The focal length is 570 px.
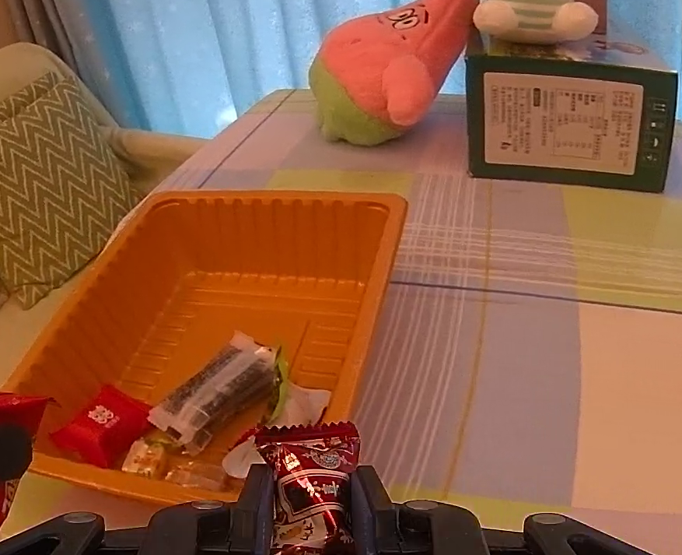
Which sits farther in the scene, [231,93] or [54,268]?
[231,93]

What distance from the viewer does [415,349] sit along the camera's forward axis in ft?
1.301

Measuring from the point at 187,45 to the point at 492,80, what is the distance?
0.934 m

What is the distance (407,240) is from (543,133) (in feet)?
0.594

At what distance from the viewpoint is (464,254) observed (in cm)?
47.0

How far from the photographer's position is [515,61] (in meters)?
0.496

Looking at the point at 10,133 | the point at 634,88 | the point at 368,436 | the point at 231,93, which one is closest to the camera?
the point at 368,436

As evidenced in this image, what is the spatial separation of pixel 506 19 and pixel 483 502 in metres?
0.414

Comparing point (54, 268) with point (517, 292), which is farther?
point (54, 268)

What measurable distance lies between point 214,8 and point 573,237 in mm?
944

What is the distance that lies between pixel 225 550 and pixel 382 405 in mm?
282

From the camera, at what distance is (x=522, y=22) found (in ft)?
1.607

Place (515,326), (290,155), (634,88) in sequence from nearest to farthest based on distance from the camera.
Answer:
(515,326), (634,88), (290,155)

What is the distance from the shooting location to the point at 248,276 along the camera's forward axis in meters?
0.480

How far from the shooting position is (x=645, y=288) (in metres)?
0.418

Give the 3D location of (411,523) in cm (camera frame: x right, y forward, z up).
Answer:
(1.3, 9.5, -4.3)

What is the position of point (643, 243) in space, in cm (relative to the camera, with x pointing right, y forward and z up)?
(26.6, 46.4, 3.6)

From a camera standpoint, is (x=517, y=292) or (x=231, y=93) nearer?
(x=517, y=292)

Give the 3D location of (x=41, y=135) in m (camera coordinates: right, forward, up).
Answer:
(-0.617, 1.080, 0.311)

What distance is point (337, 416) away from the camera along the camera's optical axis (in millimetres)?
274

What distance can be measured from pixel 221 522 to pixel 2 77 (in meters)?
1.409

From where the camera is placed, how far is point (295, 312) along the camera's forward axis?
1.440 feet

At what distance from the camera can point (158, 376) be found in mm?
399
